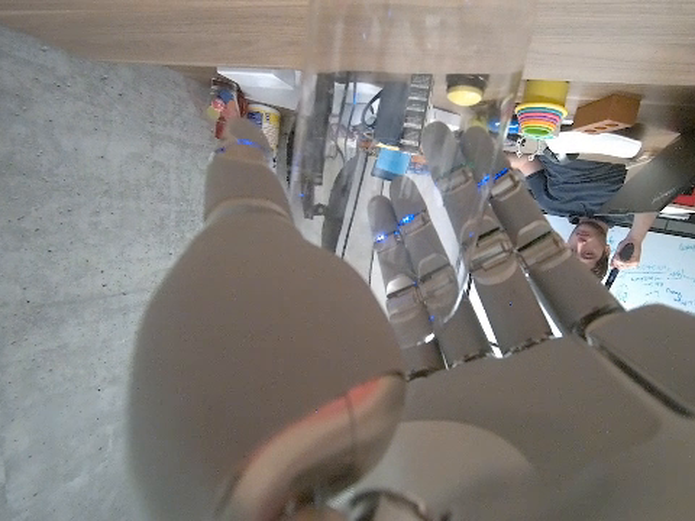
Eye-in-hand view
<question>What's the length of the vector from the surface at (x=64, y=81) to the surface at (x=608, y=304) (mm)? Just the number.</question>
<answer>1023</answer>
<question>Distance, the surface at (x=649, y=288) to the surface at (x=78, y=217) (mm)? Just the number.</question>
<answer>2274</answer>
<question>How far is the surface at (x=555, y=32) from the surface at (x=617, y=282) (mm)? Just the number.</question>
<answer>1776</answer>
<question>What is the depth value of the surface at (x=7, y=294) (mm)? Just the number.</question>
<answer>760</answer>
<question>Guess how far the surface at (x=555, y=32) is from the lens. In mm, please. Just the number.</question>
<answer>300</answer>
<question>Please report the distance between the lens and the surface at (x=64, y=81). In mm, please. Just the number.</question>
<answer>780</answer>
